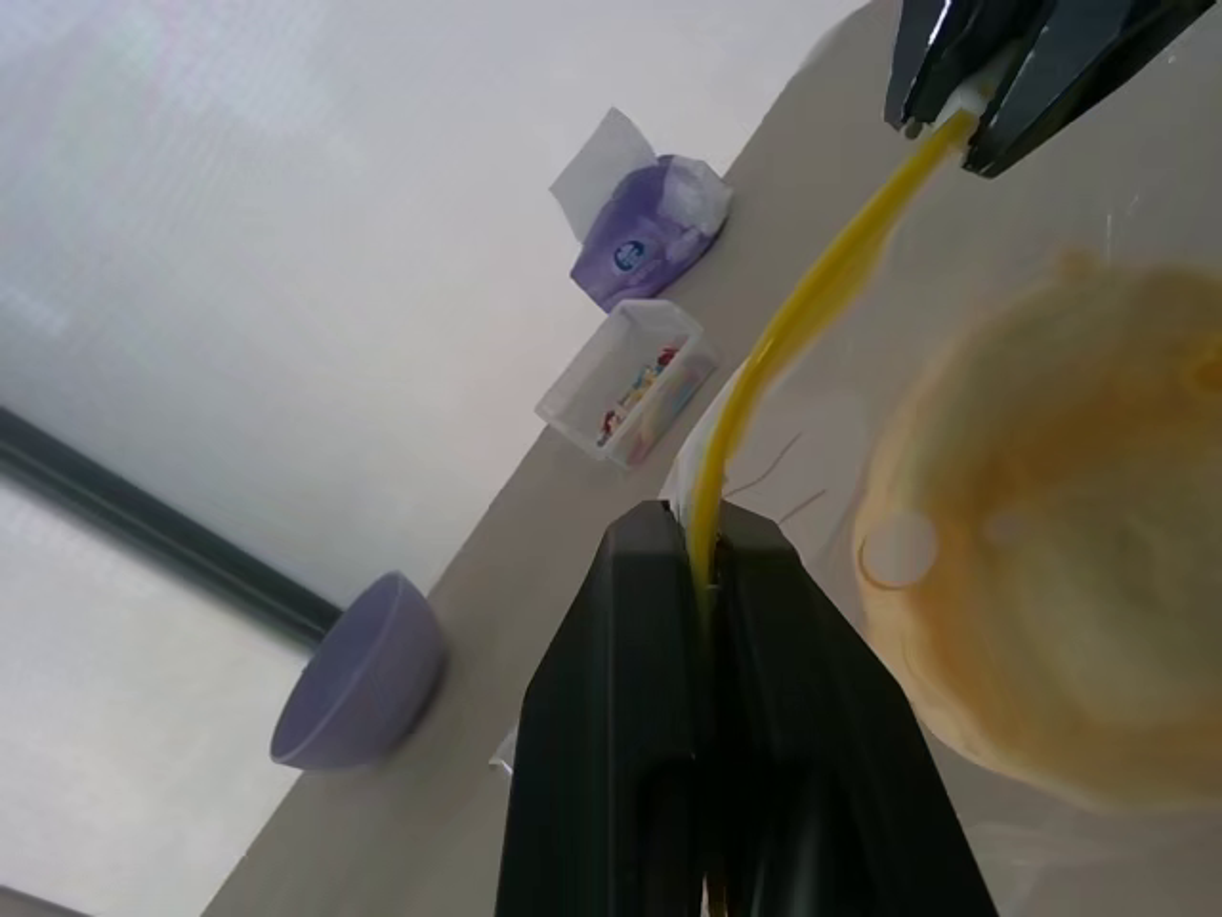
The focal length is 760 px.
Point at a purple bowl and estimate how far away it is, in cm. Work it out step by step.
Pixel: (363, 692)
Opposite edges: (311, 768), (424, 598)
Apparent size = √((424 − 311)² + (768 − 598)²) = 204 px
Physical size ≈ 11.9 cm
Depth = focal length × physical size / apparent size = 760 × 11.9 / 204 = 44.3 cm
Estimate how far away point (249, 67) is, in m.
0.712
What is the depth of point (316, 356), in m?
0.801
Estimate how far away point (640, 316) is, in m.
0.583
